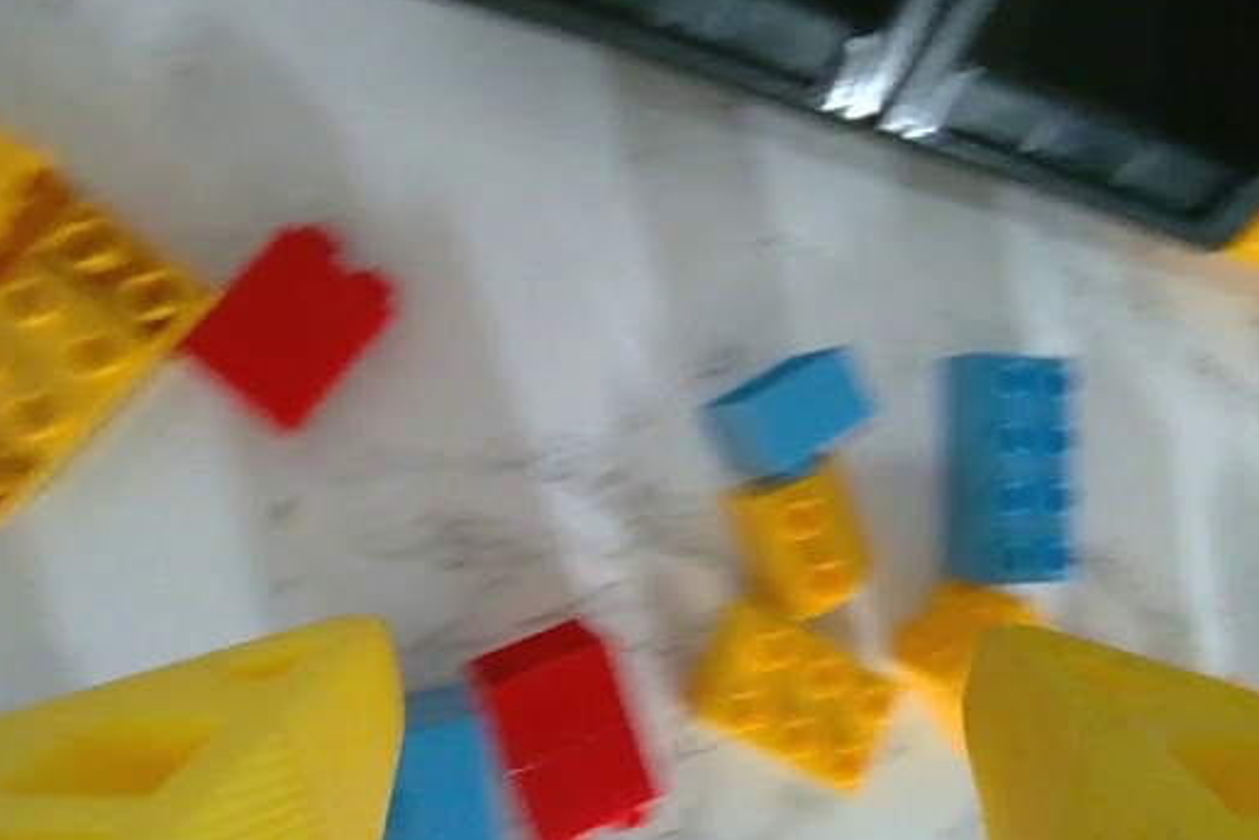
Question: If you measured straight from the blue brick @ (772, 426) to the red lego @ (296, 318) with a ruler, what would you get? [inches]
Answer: 4.4 in.

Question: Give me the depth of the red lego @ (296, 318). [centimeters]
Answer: 21.2 cm.

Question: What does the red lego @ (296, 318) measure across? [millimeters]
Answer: 31 mm.

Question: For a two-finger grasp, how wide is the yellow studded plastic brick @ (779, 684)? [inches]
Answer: 1.2 in.

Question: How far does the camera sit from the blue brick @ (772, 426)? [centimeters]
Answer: 22.8 cm.

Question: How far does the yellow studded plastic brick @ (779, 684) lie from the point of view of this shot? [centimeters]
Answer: 23.6 cm.

